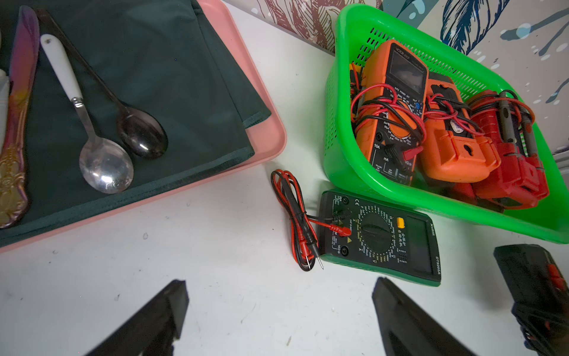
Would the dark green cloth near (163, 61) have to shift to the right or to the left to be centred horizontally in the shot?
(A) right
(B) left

A

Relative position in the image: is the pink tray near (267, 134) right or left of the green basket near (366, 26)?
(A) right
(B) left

B

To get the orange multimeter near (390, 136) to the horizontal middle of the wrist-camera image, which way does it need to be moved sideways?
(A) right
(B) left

B

